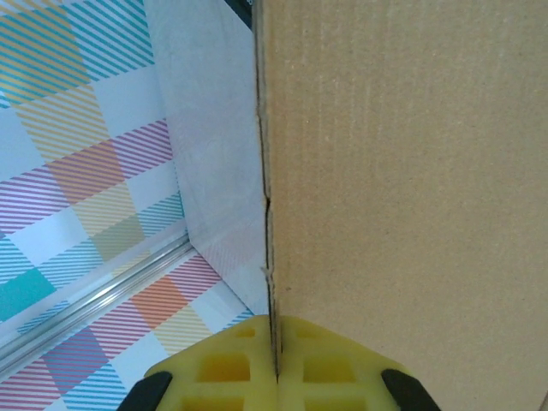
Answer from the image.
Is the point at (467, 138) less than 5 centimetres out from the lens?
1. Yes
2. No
2
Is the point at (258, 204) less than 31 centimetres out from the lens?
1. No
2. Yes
1
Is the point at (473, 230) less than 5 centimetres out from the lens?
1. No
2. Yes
1
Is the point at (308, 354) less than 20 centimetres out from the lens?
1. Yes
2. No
1
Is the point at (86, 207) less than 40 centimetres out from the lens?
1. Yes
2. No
2
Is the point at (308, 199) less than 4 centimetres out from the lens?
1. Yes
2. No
2
